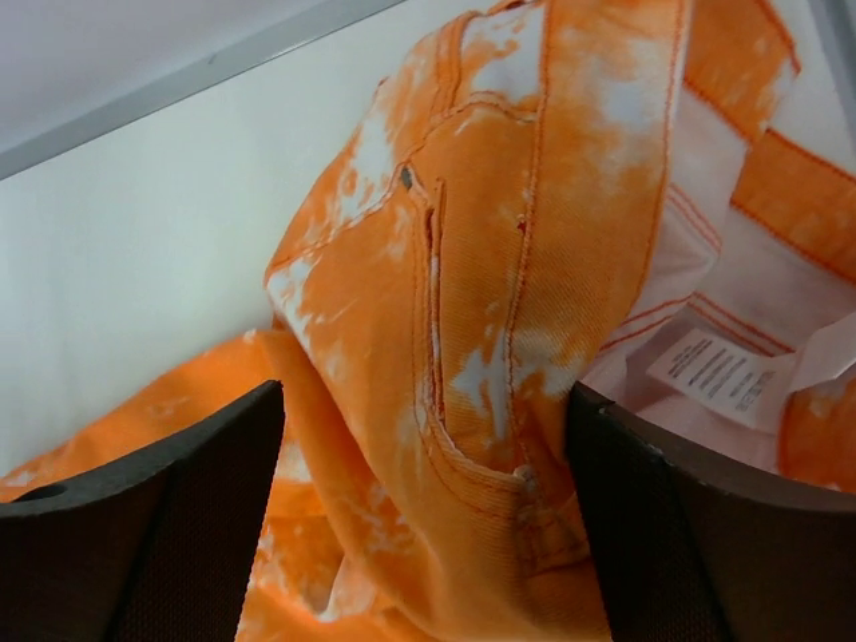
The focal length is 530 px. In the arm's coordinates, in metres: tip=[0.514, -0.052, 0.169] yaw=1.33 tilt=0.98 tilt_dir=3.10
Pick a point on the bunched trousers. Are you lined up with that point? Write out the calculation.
Bunched trousers: pixel (508, 268)
Spot straight below the gripper: (499, 381)
Offset right in the picture: about 0.027 m
Offset up in the picture: about 0.033 m
Picture right, in the arm's axes = (cos(yaw), sin(yaw)) = (cos(1.33), sin(1.33)) = (0.238, 0.971)
Picture up, in the arm's axes = (-sin(yaw), cos(yaw)) = (-0.971, 0.238)
Move = offset right * picture right + offset up * picture up = 0.027 * (0.238, 0.971) + 0.033 * (-0.971, 0.238) = (-0.026, 0.034) m
Goal = tip + move = (0.514, -0.052) + (-0.026, 0.034) = (0.488, -0.018) m
Length of the move = sqrt((-0.026)^2 + 0.034^2) = 0.043 m
Lined up (within 0.02 m)? 0.043 >= 0.02, so no
